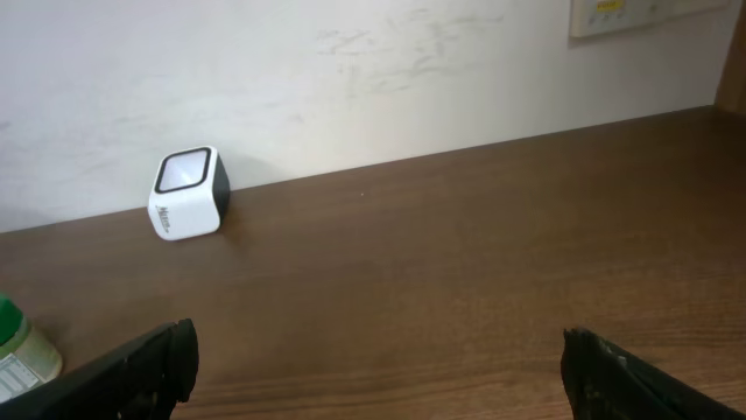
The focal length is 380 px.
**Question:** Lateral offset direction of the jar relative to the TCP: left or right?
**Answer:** left

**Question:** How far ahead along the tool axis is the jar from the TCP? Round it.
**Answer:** 0.16 m

